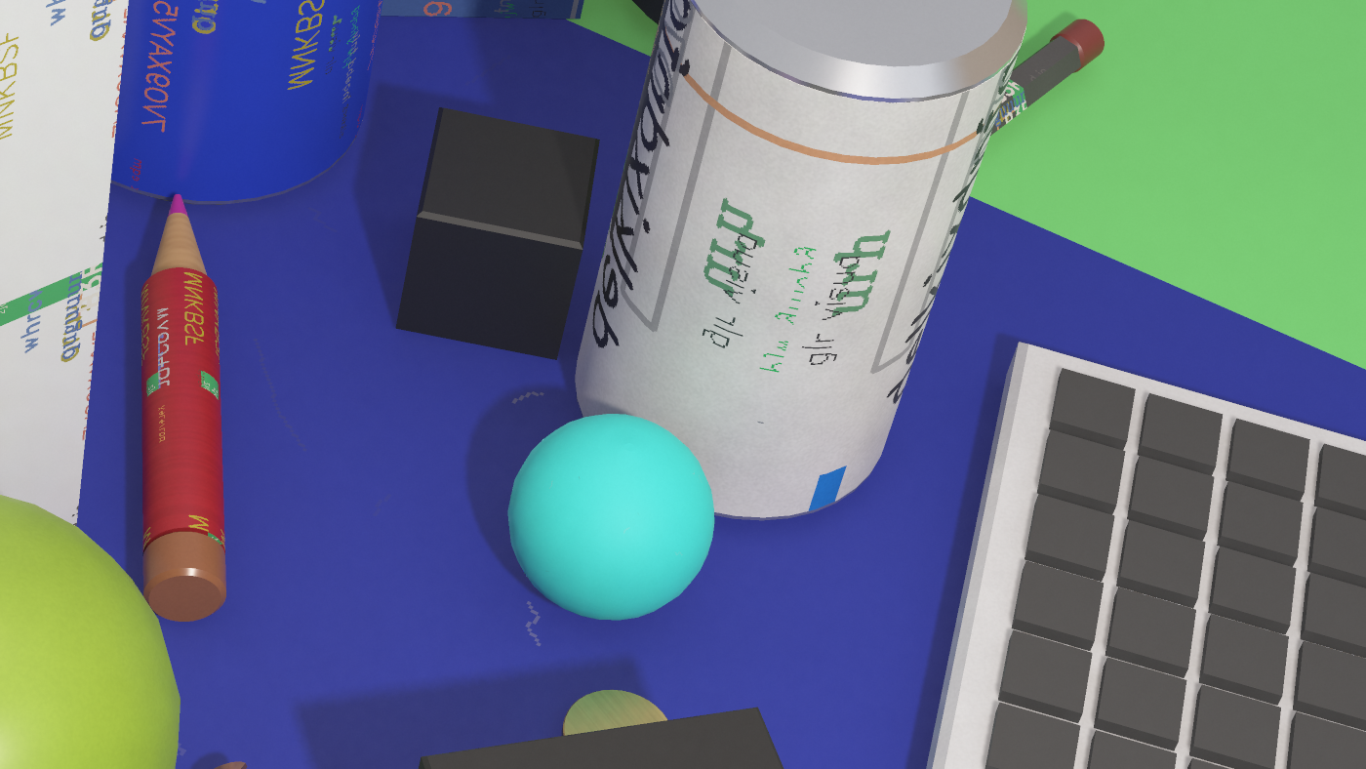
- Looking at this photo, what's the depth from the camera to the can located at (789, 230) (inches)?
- I'd say 25.0 inches.
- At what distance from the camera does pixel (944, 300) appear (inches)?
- I'd estimate 29.7 inches.
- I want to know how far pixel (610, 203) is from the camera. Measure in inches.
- Roughly 29.7 inches from the viewpoint.
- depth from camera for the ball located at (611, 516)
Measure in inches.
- Estimated at 25.3 inches.
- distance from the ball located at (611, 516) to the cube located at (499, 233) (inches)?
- Approximately 3.1 inches.
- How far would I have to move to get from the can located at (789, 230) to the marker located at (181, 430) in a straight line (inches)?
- Roughly 4.9 inches in a straight line.
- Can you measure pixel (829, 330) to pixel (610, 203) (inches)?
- Around 4.5 inches, point to point.
